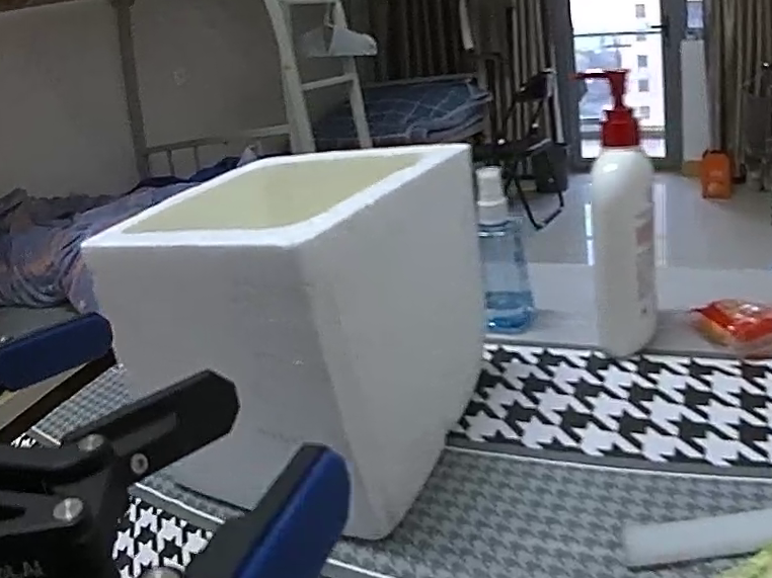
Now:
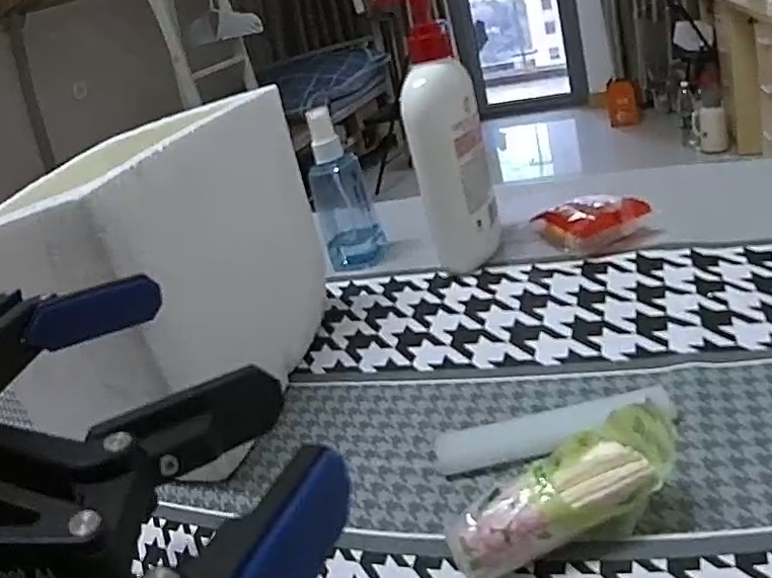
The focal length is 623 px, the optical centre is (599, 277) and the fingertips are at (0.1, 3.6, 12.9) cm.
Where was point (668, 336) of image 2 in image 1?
out of view
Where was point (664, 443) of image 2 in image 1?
out of view
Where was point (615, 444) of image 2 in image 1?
out of view
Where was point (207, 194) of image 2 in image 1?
[404, 253]
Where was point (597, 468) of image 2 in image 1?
out of view
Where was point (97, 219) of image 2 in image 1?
[306, 272]
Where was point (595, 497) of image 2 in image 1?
out of view
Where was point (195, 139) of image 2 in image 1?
[398, 196]
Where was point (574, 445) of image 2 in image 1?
out of view
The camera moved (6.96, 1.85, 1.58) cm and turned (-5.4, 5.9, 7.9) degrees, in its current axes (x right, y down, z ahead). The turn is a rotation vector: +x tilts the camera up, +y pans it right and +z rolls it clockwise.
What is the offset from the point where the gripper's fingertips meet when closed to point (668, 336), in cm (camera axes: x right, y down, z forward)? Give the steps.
In image 1: out of view, so can't triangulate
Depth ≈ 33.1 cm
Right of the camera = (x - centre x) × depth / focal length = (668 - 599) × 33.1 / 623 = 3.7 cm
Down from the camera = (y - centre y) × depth / focal length = (336 - 277) × 33.1 / 623 = 3.1 cm
From the fingertips = (right, down, depth) - fingertips = (3.7, 3.1, 33.1) - (0.1, 3.6, 12.9) = (3.6, -0.5, 20.2) cm
Between the fingers? no
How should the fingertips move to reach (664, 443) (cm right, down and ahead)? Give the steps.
In image 1: out of view, so can't triangulate
Depth ≈ 21.3 cm
Right of the camera ≈ 2.3 cm
Down from the camera ≈ 5.9 cm
From the fingertips = (right, down, depth) - fingertips = (2.3, 5.9, 21.3) - (0.1, 3.6, 12.9) = (2.2, 2.3, 8.4) cm
Between the fingers? no
